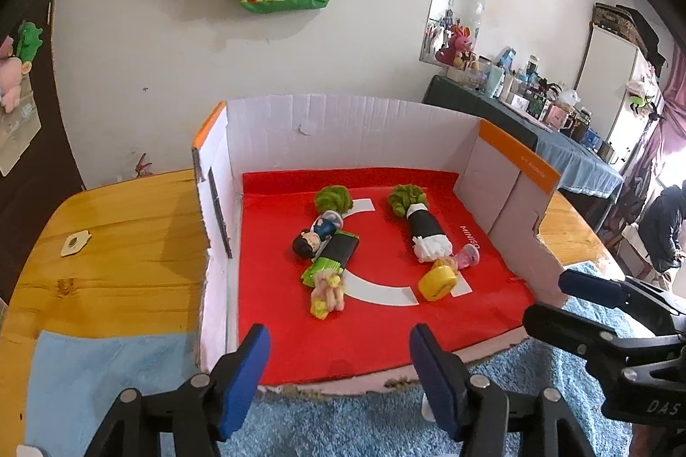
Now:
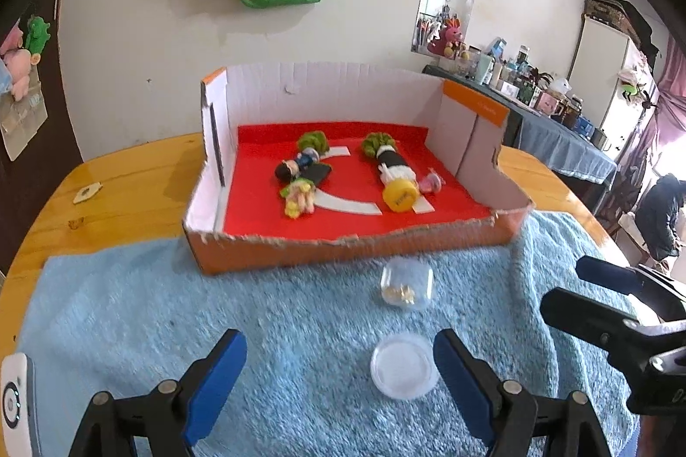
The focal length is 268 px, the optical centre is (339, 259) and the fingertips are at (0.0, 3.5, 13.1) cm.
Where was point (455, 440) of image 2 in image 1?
out of view
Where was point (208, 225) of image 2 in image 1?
[220, 330]
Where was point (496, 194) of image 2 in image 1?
[535, 269]
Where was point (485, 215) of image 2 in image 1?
[523, 298]
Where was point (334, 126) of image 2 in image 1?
[355, 174]
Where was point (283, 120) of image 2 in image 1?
[296, 166]
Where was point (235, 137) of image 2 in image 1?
[239, 187]
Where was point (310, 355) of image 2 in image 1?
out of view
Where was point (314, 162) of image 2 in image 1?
[337, 231]
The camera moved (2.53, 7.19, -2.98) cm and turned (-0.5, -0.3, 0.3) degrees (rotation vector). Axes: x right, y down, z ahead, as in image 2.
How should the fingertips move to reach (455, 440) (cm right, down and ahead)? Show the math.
Match in image 1: out of view, so can't triangulate
Depth by eye: about 11.7 cm
Right of the camera: about 6.6 cm
Down from the camera: about 10.4 cm
From the fingertips = (right, down, depth) - fingertips = (6.6, 10.4, 11.7) - (0.0, 3.5, 13.1) = (6.6, 6.9, -1.4) cm
Would closing now pinch that exact spot? no
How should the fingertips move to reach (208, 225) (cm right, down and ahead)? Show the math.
Match in image 1: (220, 330)
Lens distortion: too large to triangulate
Depth by eye: about 18.5 cm
Right of the camera: about -10.0 cm
Down from the camera: about -2.6 cm
From the fingertips = (right, down, depth) - fingertips = (-10.0, -2.6, 18.5) - (0.0, 3.5, 13.1) = (-10.0, -6.1, 5.4) cm
Would closing now pinch that exact spot? no
